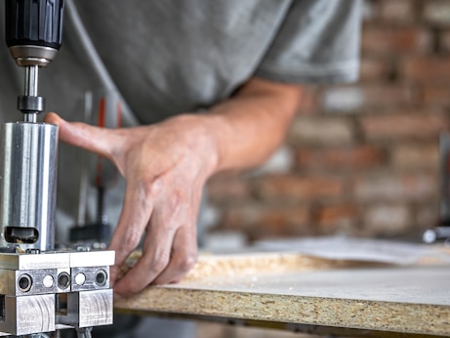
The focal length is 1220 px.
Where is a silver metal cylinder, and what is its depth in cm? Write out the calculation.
Position in the image: (27, 186)
Endpoints: (25, 249), (28, 123)
Apparent size = √((28 − 25)² + (249 − 123)²) = 126 px
Physical size ≈ 7.5 cm
Distance = focal length × physical size ÷ apparent size = 1220 × 7.5 ÷ 126 = 72.6 cm
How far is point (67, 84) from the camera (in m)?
1.03
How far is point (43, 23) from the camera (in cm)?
72.1
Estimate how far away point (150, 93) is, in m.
1.08
